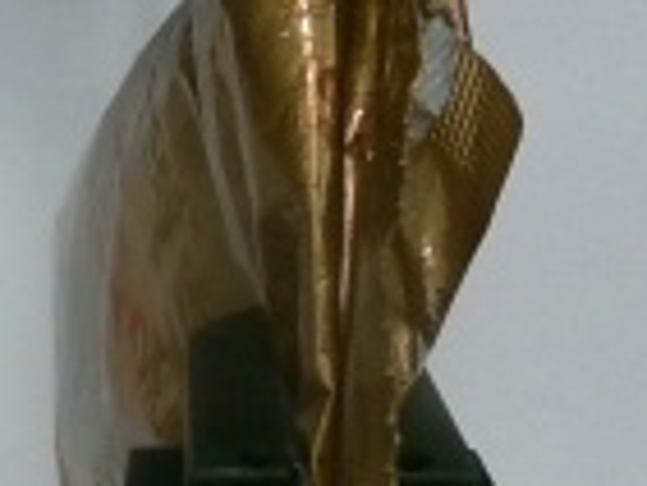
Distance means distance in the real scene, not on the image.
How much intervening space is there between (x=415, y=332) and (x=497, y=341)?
367 millimetres

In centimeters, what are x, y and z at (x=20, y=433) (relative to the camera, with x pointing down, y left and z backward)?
(6.8, 10.9, -34.5)

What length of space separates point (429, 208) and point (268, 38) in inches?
0.75

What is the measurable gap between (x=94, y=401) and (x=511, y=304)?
31.3 centimetres

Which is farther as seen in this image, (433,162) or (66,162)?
(66,162)

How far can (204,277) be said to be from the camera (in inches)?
4.15

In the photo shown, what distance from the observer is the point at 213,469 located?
3.07 inches

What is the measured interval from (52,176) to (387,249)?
0.322 metres

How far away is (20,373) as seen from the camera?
352 mm

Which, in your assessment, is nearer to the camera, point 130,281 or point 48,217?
point 130,281

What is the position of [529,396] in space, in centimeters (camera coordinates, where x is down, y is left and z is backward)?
(6.7, -8.7, -43.9)

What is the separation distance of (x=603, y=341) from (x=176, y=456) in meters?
0.397

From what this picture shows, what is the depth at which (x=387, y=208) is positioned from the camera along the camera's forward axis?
0.263ft

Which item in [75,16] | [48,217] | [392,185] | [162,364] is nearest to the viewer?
[392,185]

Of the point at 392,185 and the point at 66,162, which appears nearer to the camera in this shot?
the point at 392,185

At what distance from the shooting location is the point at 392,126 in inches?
3.19

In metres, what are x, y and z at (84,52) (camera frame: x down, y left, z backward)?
(-0.076, 0.097, -0.403)

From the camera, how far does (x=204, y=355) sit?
9.6cm

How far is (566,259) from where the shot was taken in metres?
0.469

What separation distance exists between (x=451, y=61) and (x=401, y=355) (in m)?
0.026

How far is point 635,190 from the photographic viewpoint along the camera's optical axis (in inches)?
19.61

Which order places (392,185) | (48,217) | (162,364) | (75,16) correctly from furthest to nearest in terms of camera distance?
(75,16) → (48,217) → (162,364) → (392,185)

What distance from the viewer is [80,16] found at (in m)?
0.408
